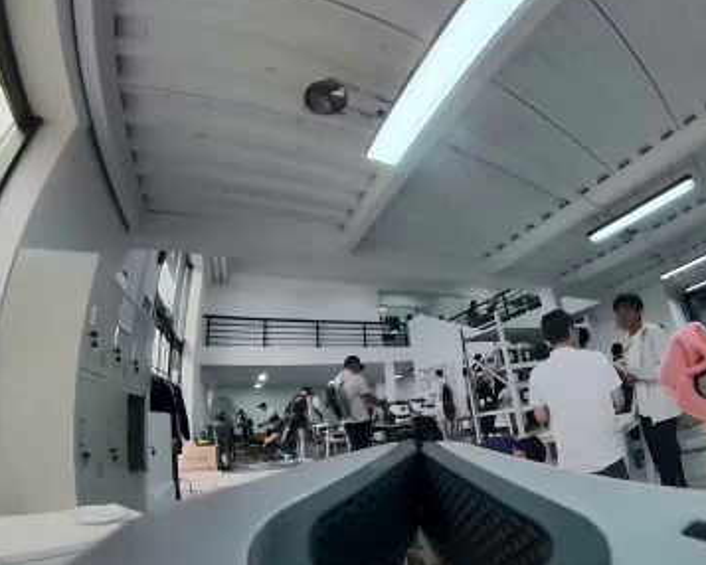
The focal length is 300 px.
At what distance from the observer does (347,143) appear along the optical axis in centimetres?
193.4

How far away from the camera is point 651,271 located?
385.6 centimetres

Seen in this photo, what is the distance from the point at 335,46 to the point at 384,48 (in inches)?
9.86

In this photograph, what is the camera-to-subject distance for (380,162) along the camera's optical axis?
2112 millimetres

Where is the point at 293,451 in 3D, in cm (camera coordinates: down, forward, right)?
(347.4, 572.6, -132.9)

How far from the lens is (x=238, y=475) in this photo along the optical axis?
4.301 metres

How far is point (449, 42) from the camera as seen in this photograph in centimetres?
99.4

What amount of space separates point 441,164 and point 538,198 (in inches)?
45.36

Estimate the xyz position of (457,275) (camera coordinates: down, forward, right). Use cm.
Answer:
(-9.3, 345.0, 125.9)

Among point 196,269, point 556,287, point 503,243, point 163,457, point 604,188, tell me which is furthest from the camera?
point 196,269

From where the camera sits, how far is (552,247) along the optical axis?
335.8 centimetres

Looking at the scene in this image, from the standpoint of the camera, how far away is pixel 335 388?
11.481 ft

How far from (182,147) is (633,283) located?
6833mm

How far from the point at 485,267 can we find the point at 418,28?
300.7 cm

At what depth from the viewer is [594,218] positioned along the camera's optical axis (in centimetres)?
271.3

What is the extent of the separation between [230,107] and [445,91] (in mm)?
1230

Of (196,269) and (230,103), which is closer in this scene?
(230,103)

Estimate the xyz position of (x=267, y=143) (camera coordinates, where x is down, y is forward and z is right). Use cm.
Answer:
(-91.5, 190.1, -57.8)

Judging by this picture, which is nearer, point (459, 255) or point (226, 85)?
point (226, 85)

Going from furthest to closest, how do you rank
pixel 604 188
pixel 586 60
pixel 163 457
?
pixel 604 188, pixel 163 457, pixel 586 60

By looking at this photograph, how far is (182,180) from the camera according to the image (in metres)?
2.142

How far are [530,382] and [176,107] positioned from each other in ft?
8.516

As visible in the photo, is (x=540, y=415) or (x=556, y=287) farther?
(x=556, y=287)
